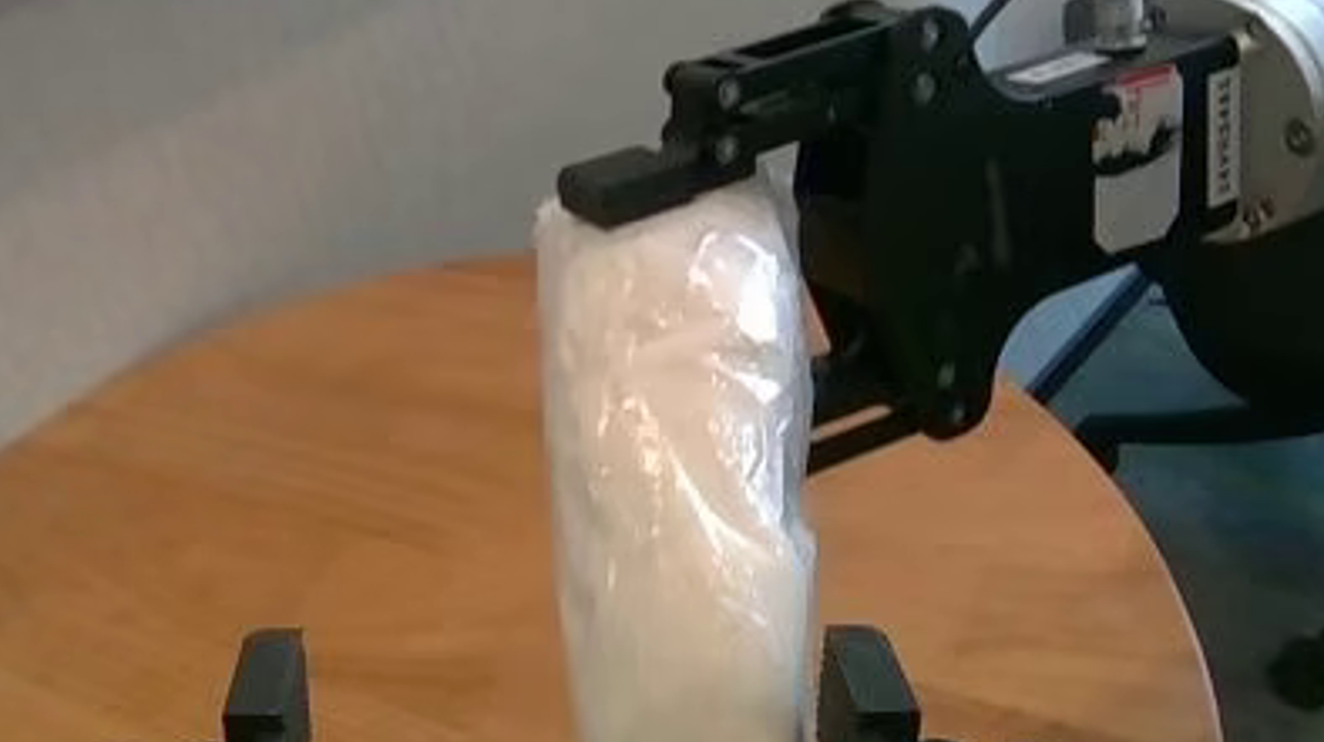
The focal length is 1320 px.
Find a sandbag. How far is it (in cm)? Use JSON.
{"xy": [683, 532], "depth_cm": 19.0}
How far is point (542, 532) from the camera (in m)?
0.561
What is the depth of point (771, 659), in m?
0.181
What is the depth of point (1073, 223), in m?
0.268
